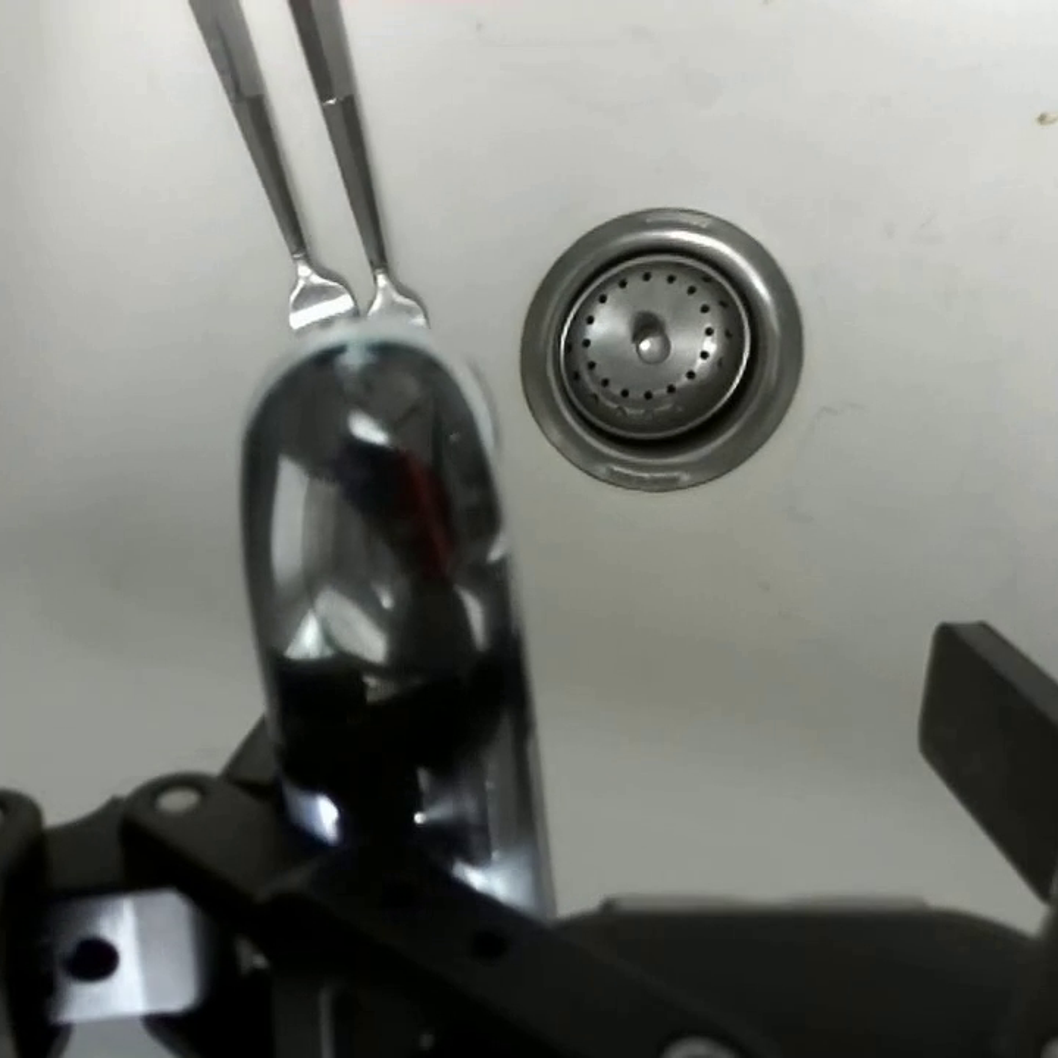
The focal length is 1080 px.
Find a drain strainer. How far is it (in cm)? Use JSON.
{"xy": [660, 340], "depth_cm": 44.5}
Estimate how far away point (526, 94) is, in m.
0.420
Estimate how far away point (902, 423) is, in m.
0.439
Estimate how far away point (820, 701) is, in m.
0.461
